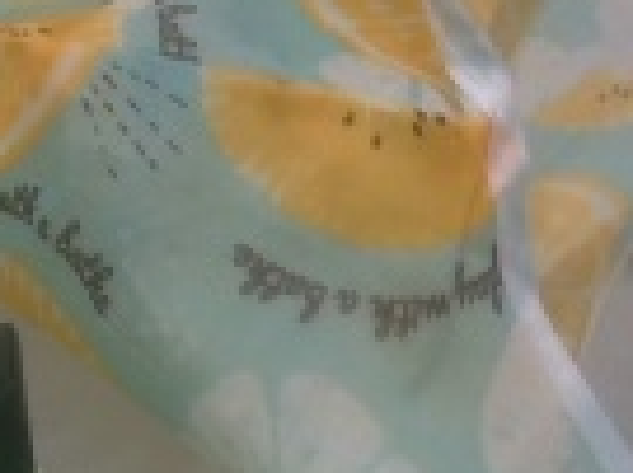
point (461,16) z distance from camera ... 5.8 inches
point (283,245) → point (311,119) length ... 0.7 inches
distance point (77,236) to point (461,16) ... 2.5 inches
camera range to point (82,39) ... 6.1 inches
